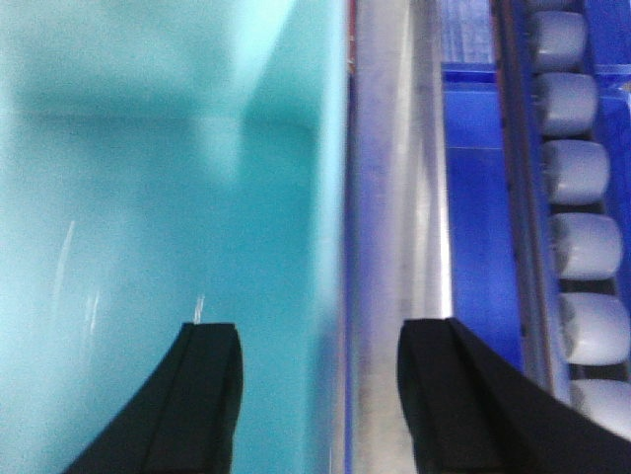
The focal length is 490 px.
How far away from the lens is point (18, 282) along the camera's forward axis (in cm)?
21.6

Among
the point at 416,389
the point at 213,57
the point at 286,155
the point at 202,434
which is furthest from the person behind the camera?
the point at 286,155

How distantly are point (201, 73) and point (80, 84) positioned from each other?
0.186 ft

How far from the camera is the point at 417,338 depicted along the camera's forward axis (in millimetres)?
113

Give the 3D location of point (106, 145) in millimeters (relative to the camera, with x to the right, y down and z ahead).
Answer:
(-100, -36, 234)

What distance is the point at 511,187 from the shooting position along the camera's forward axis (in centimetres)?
25.4

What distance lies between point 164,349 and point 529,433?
0.16m

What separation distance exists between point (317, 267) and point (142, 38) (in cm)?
11.7

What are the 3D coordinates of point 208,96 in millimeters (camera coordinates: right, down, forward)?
(-49, -56, 221)

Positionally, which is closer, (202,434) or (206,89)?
(202,434)

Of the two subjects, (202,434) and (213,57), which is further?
(213,57)

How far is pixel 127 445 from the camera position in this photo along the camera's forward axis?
7.7 centimetres

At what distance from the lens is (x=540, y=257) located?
0.751 ft

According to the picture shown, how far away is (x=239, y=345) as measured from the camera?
11.0 centimetres

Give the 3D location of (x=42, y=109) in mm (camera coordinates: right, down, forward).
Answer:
(-131, -54, 237)

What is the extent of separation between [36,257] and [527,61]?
25.7 centimetres

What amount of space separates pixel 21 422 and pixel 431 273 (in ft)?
0.61

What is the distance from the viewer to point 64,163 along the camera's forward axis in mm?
231

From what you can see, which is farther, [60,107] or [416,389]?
[60,107]

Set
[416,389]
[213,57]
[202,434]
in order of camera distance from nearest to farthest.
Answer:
[202,434] < [416,389] < [213,57]

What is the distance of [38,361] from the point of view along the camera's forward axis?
0.686 ft

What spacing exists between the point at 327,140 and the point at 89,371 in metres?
0.14

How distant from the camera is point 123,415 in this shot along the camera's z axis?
3.29 inches
